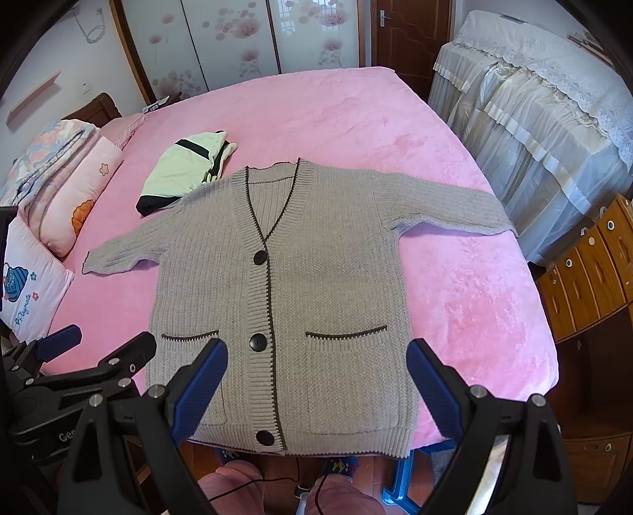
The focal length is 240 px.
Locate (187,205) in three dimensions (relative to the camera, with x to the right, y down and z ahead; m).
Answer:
(-0.348, -0.175, 0.557)

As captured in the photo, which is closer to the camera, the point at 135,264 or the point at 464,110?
the point at 135,264

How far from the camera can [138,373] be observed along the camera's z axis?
0.370 m

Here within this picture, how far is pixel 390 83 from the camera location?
911 mm

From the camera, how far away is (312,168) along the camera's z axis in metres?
0.565

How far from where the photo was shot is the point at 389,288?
1.328 ft

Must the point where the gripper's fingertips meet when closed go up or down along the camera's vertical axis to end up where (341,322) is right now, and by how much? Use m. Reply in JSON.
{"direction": "down", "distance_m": 0.045}

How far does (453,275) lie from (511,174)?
941mm

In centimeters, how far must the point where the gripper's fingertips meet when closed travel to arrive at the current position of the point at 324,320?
25.9

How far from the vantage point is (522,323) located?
0.337 metres

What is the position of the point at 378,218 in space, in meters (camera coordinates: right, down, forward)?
(0.122, -0.109, 0.473)

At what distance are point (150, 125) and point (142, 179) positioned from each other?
751mm

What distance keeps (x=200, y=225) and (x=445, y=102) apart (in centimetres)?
182.5

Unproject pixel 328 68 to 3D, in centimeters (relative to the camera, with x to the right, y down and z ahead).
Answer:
(8.5, -177.7, 155.9)

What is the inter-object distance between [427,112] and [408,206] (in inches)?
23.55

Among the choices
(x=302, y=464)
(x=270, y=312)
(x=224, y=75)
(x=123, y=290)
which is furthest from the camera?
(x=224, y=75)

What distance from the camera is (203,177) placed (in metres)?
0.562

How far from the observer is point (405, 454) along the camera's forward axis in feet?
0.926

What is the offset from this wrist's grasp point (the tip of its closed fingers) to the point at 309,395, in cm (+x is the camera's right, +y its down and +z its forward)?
(-1.4, 15.1, 20.3)

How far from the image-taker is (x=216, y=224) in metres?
0.512

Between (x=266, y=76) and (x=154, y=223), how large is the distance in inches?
75.43

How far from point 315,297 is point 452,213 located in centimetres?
35.6

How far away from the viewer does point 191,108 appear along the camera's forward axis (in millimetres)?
1037

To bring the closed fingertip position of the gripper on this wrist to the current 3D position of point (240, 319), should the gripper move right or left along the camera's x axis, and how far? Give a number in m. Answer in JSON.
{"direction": "left", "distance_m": 0.136}

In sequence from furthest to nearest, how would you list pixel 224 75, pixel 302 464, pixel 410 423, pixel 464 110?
pixel 224 75
pixel 464 110
pixel 302 464
pixel 410 423

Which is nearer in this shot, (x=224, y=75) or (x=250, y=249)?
(x=250, y=249)

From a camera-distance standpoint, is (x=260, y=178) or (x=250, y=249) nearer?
(x=250, y=249)
